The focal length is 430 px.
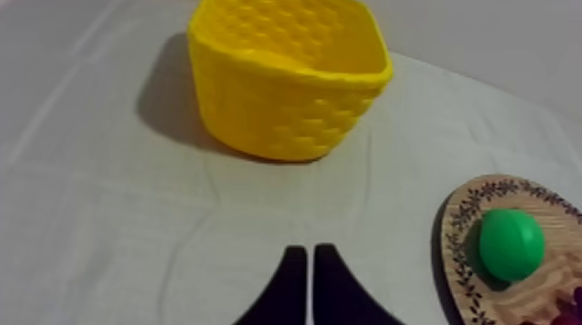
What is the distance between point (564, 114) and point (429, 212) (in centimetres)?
55.3

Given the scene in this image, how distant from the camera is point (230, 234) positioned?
344 millimetres

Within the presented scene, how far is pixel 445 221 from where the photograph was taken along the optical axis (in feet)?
1.325

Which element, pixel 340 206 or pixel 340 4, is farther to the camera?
pixel 340 4

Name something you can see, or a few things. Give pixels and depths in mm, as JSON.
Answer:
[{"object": "yellow basket", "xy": [275, 116], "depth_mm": 369}]

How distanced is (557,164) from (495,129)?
126 millimetres

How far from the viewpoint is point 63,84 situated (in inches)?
16.99

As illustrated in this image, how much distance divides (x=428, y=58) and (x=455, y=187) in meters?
0.315

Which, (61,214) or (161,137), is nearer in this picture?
(61,214)

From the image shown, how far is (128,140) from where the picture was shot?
39.4 centimetres

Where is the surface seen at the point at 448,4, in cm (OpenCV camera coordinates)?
(25.7, -26.3, 63.6)

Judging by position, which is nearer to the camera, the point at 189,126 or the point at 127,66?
the point at 189,126

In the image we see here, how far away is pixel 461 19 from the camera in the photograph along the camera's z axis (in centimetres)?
64.9

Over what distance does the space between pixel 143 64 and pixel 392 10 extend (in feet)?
1.312

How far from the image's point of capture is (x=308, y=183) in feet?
1.359

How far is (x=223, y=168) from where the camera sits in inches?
15.75

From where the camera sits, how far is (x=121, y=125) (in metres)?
0.408

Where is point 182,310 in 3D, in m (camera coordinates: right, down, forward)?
(-0.077, 0.103, 0.281)
